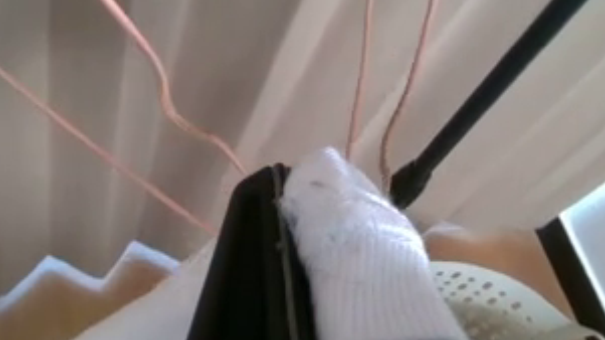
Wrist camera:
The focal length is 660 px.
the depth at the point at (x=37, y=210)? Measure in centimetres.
99
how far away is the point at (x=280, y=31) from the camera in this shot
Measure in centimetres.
80
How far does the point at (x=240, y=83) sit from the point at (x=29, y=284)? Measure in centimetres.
69
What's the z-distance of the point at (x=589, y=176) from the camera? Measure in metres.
1.52
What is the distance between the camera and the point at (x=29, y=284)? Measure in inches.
49
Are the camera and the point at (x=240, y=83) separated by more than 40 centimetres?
yes
